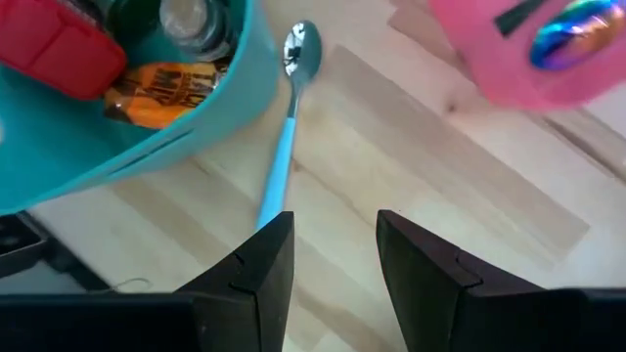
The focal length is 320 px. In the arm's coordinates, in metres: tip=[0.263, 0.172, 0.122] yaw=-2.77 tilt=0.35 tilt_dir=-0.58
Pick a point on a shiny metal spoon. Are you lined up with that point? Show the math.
Shiny metal spoon: at (303, 43)
Where the gripper would land: (363, 186)
Gap right in the picture ≈ -0.045 m
Gap up in the picture ≈ 0.107 m
Picture right, in the arm's axes = (cos(yaw), sin(yaw)) = (cos(-2.77), sin(-2.77)) = (-0.932, -0.363)
Picture up, in the arm's axes = (-sin(yaw), cos(yaw)) = (0.363, -0.932)
Move = gap right * picture right + gap up * picture up = -0.045 * (-0.932, -0.363) + 0.107 * (0.363, -0.932) = (0.081, -0.083) m
Target = tip + move = (0.263, 0.172) + (0.081, -0.083) = (0.344, 0.089) m
Length of the move = sqrt(0.081^2 + (-0.083)^2) = 0.116 m
Lined up (within 0.02 m)? 0.116 >= 0.02, so no
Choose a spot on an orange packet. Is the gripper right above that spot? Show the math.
Orange packet: at (161, 89)
Where the gripper would land: (363, 186)
Gap right in the picture ≈ -0.141 m
Gap up in the picture ≈ 0.070 m
Picture right, in the arm's axes = (cos(yaw), sin(yaw)) = (cos(-2.77), sin(-2.77)) = (-0.932, -0.363)
Picture up, in the arm's axes = (-sin(yaw), cos(yaw)) = (0.363, -0.932)
Move = gap right * picture right + gap up * picture up = -0.141 * (-0.932, -0.363) + 0.070 * (0.363, -0.932) = (0.157, -0.014) m
Target = tip + move = (0.263, 0.172) + (0.157, -0.014) = (0.420, 0.158) m
Length of the move = sqrt(0.157^2 + (-0.014)^2) = 0.158 m
Lined up (within 0.02 m)? 0.158 >= 0.02, so no
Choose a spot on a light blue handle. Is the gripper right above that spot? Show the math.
Light blue handle: at (272, 204)
Where the gripper would land: (363, 186)
Gap right in the picture ≈ -0.067 m
Gap up in the picture ≈ -0.014 m
Picture right, in the arm's axes = (cos(yaw), sin(yaw)) = (cos(-2.77), sin(-2.77)) = (-0.932, -0.363)
Picture up, in the arm's axes = (-sin(yaw), cos(yaw)) = (0.363, -0.932)
Move = gap right * picture right + gap up * picture up = -0.067 * (-0.932, -0.363) + (-0.014) * (0.363, -0.932) = (0.057, 0.037) m
Target = tip + move = (0.263, 0.172) + (0.057, 0.037) = (0.320, 0.209) m
Length of the move = sqrt(0.057^2 + 0.037^2) = 0.068 m
Lined up (within 0.02 m)? 0.068 >= 0.02, so no
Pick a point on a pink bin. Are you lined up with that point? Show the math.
Pink bin: at (533, 83)
Where the gripper would land: (363, 186)
Gap right in the picture ≈ 0.096 m
Gap up in the picture ≈ 0.065 m
Picture right, in the arm's axes = (cos(yaw), sin(yaw)) = (cos(-2.77), sin(-2.77)) = (-0.932, -0.363)
Picture up, in the arm's axes = (-sin(yaw), cos(yaw)) = (0.363, -0.932)
Move = gap right * picture right + gap up * picture up = 0.096 * (-0.932, -0.363) + 0.065 * (0.363, -0.932) = (-0.066, -0.095) m
Target = tip + move = (0.263, 0.172) + (-0.066, -0.095) = (0.197, 0.077) m
Length of the move = sqrt((-0.066)^2 + (-0.095)^2) = 0.116 m
Lined up (within 0.02 m)? 0.116 >= 0.02, so no
